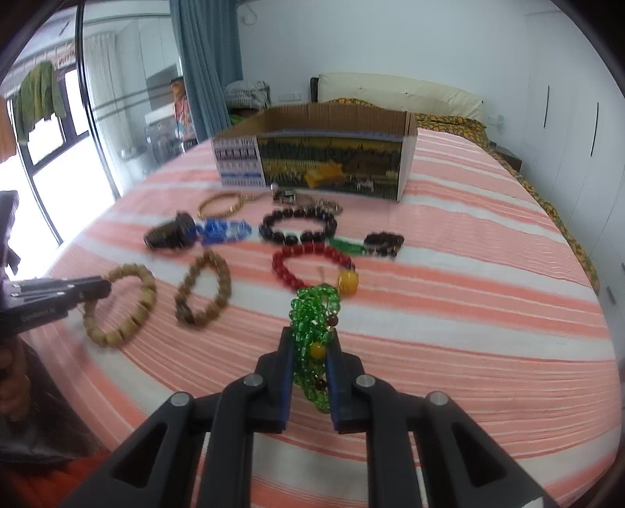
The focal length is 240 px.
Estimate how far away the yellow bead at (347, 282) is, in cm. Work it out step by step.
Real size ≈ 2.0 cm
Edges: (346, 296), (348, 270)
Size in the image = √((348 − 346)² + (296 − 270)²) = 26 px
Depth = focal length × real size / size in the image = 240 × 2.0 / 26 = 18.5 cm
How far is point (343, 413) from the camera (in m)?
0.06
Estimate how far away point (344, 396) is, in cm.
7.0
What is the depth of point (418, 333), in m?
0.15
